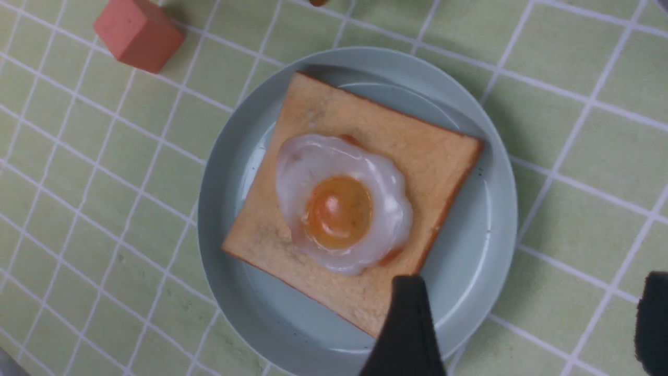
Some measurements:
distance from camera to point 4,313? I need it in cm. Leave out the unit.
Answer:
39.4
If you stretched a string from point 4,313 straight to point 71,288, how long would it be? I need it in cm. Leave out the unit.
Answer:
8.3
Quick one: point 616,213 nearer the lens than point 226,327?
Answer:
yes
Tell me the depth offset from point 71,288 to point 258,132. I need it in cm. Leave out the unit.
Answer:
-6.3
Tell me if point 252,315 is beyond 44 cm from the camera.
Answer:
no
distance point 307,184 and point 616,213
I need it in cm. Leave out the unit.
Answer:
15.5
